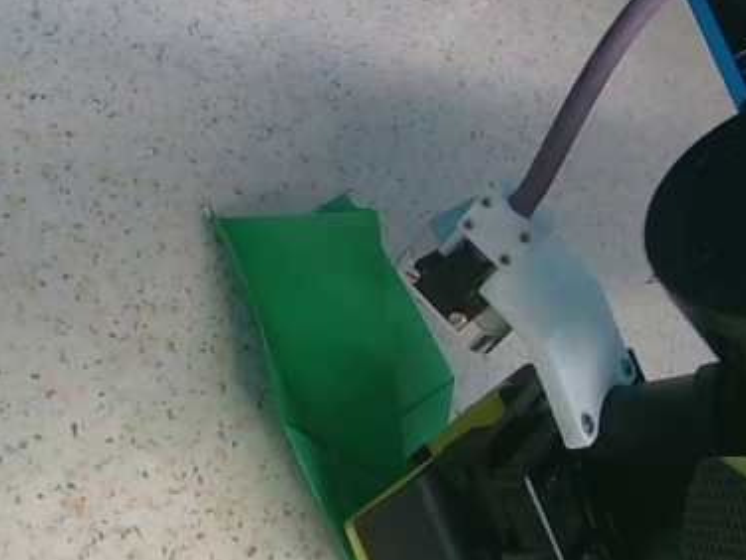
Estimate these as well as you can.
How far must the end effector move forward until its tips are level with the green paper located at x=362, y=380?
18.2 cm

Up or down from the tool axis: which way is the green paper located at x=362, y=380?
down

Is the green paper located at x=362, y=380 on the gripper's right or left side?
right

